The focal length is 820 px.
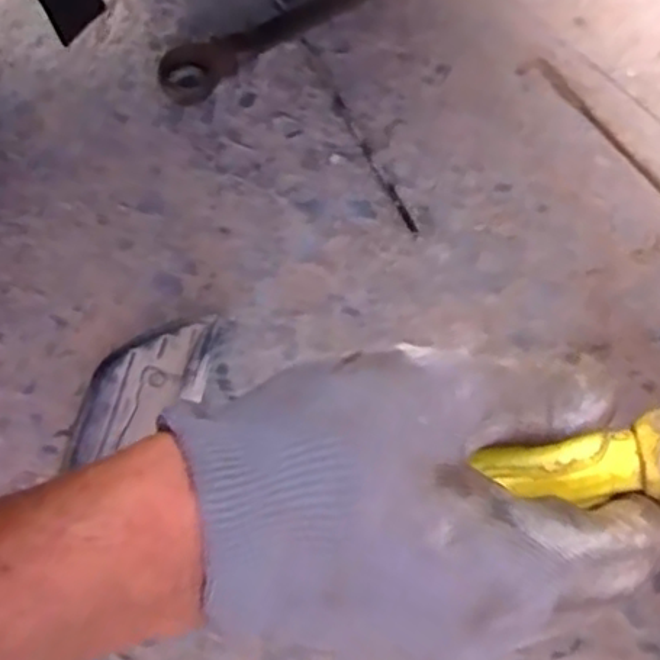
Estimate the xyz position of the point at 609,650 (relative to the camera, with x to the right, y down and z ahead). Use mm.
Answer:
(172, 197, 516)

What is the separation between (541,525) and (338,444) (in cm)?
5.6

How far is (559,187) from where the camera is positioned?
1.953 feet

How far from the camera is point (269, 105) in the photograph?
0.602 meters

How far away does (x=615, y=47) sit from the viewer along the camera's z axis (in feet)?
2.088

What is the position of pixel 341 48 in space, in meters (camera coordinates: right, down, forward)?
(0.009, -0.216, 0.615)

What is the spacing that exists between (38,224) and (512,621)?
0.460 metres

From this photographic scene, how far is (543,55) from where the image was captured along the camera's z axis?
627 mm

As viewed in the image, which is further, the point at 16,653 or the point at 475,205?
the point at 475,205

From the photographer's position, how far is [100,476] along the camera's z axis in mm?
207

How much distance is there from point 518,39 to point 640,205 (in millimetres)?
160

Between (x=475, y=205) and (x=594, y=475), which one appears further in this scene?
(x=475, y=205)

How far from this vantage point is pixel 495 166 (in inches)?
23.53

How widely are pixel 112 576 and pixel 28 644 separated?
2.5cm

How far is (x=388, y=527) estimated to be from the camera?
0.661 feet

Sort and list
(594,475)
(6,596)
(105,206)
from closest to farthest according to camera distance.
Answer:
(6,596), (594,475), (105,206)

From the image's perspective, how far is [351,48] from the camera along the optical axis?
2.019ft

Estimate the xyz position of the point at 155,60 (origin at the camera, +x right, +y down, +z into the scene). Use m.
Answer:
(-0.131, -0.204, 0.605)

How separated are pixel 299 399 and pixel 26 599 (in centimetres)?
8.1

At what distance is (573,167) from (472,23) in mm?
140

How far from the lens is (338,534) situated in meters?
0.205

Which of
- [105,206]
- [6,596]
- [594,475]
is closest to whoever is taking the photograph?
[6,596]

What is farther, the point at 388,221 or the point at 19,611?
the point at 388,221
